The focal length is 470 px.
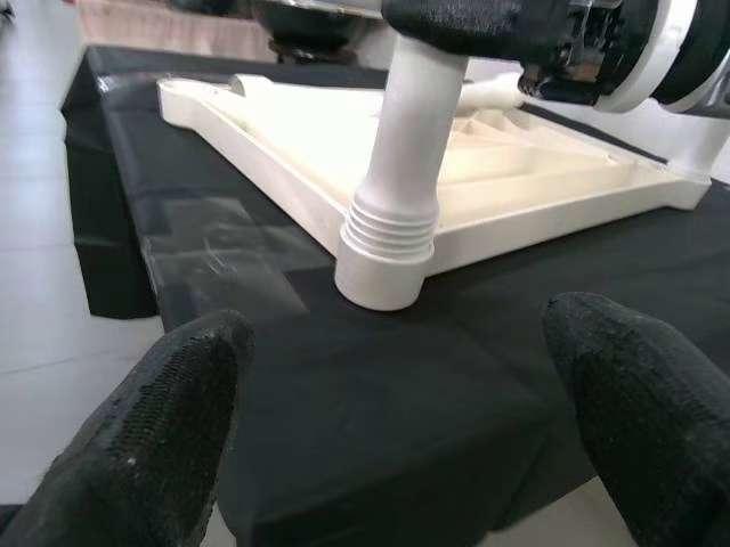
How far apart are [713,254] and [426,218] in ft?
1.181

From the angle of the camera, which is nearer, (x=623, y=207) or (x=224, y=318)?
(x=224, y=318)

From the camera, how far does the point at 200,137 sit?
0.462 m

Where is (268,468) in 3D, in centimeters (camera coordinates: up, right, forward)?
(-7.5, -3.9, 18.0)

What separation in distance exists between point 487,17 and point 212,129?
319 millimetres

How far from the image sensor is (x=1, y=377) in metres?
0.941

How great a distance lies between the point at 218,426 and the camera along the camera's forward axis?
3.10 inches

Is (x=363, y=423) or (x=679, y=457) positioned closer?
(x=679, y=457)

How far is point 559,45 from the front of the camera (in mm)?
194

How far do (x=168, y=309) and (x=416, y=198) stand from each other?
0.146m

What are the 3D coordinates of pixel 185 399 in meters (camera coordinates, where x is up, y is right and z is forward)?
(-0.019, -0.028, 0.070)

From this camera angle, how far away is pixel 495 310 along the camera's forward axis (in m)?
0.299

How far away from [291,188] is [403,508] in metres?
0.229

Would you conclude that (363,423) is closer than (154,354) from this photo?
No

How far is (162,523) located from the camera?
61 mm

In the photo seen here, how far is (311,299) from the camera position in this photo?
0.891 feet

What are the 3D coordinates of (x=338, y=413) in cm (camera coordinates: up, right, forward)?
(-6.0, -1.3, 20.5)

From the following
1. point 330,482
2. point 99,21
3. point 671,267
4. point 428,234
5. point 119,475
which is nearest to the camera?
point 119,475

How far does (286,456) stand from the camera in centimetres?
18.5

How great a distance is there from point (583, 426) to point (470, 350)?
0.178 meters

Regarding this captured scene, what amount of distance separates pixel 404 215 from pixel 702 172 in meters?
0.448

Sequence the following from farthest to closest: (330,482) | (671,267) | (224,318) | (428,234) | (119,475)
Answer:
(671,267), (428,234), (330,482), (224,318), (119,475)

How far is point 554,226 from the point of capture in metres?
0.398
